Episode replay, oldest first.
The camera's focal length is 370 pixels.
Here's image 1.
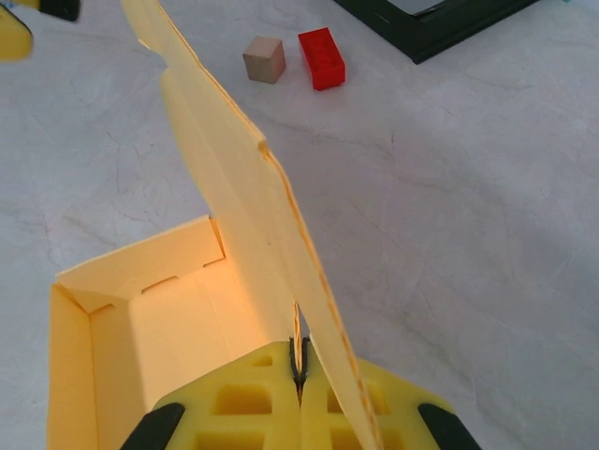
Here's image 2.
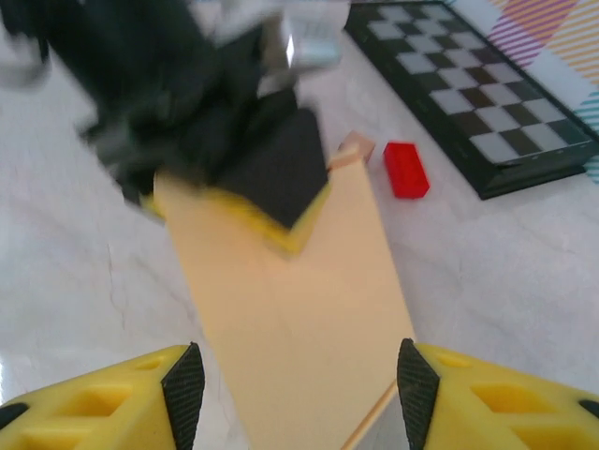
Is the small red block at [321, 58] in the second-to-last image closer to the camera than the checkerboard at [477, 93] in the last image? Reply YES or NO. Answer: YES
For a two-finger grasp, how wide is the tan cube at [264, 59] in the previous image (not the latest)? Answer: 0.043 meters
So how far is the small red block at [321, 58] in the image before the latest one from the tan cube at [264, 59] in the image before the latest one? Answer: 0.054 meters
